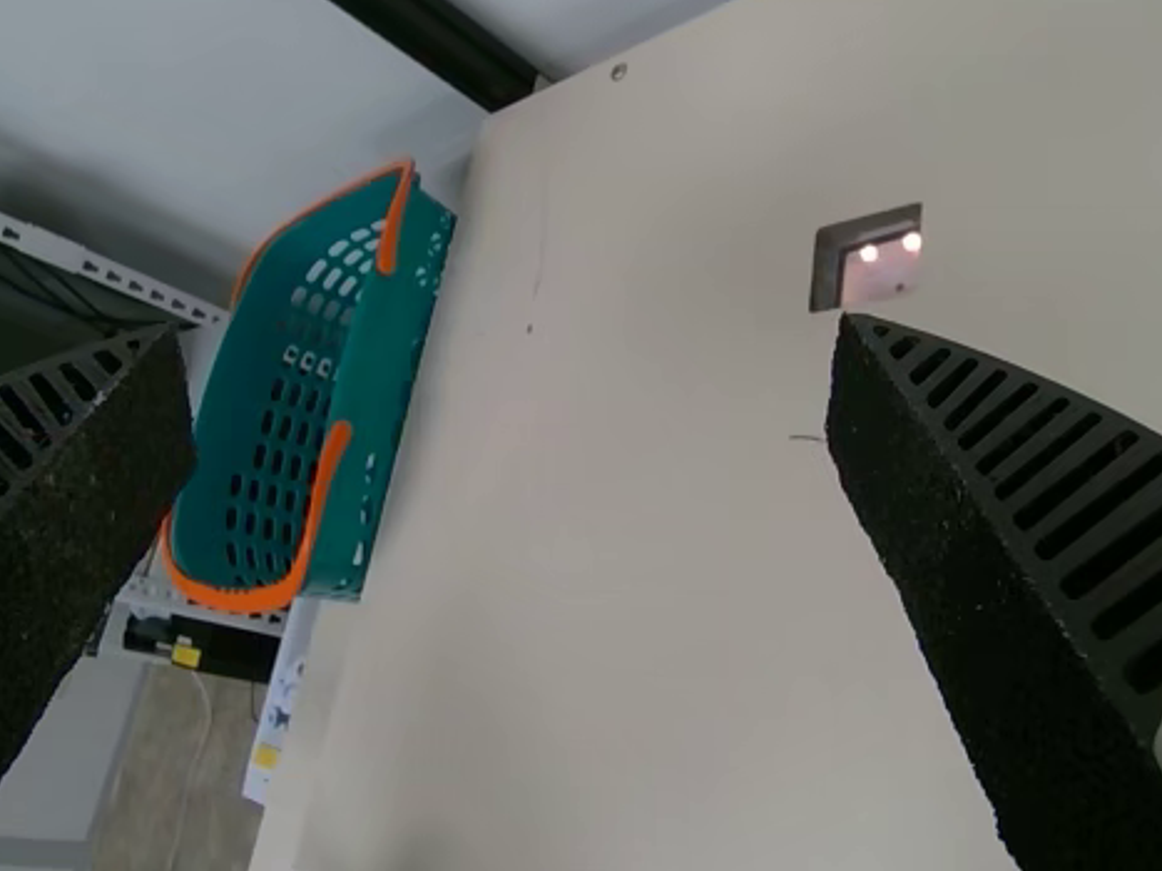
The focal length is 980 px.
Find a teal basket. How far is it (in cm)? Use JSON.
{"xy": [274, 521], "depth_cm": 92.3}
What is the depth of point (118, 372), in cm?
10.0
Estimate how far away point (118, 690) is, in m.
2.711
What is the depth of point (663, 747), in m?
0.483
